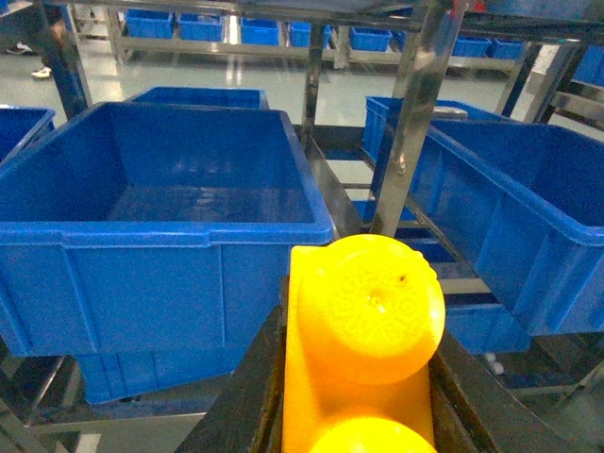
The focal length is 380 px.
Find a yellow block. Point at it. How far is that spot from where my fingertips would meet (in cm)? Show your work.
Where the fingertips would meet: pixel (343, 320), depth ≈ 10.0 cm
Yellow block: pixel (365, 309), depth ≈ 6.8 cm
Ahead = object depth − fingertip depth = 6.8 − 10.0 = -3.2 cm
Right of the fingertips ≈ 0.1 cm
Down from the fingertips ≈ -0.9 cm
Total distance = √(ahead² + right² + down²) = √((-3.2)² + 0.1² + (-0.9)²) = 3.3 cm
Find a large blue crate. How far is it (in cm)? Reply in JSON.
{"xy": [242, 98], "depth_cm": 116.2}
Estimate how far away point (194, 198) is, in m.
0.776
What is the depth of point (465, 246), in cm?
65.2
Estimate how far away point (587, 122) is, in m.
1.073
